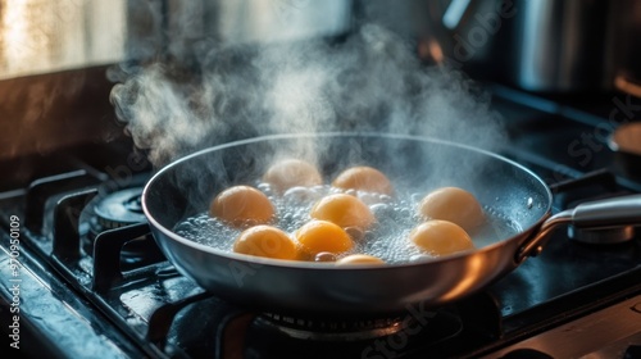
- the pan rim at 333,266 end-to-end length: 26 cm
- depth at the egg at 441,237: 99 cm
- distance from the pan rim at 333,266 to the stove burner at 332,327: 10 cm
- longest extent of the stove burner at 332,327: 10 cm
